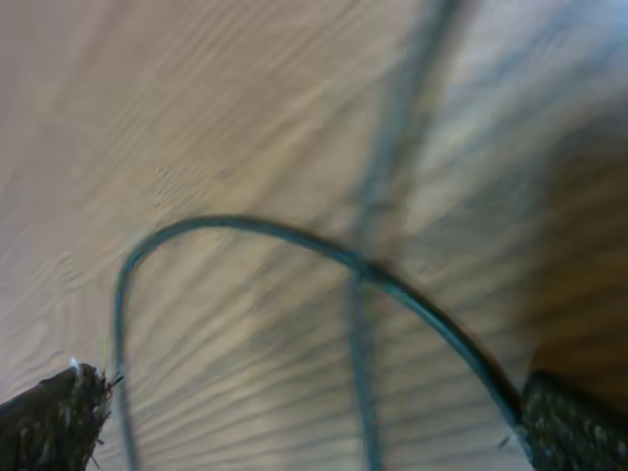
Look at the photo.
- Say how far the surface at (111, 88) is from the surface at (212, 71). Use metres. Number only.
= 0.065
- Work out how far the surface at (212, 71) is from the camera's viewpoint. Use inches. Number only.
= 5.7
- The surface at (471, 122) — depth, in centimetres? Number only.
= 9.7
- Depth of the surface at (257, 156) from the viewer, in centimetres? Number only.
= 13.9
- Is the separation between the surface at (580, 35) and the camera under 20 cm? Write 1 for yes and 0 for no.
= 1
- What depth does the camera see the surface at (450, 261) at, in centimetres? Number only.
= 10.6
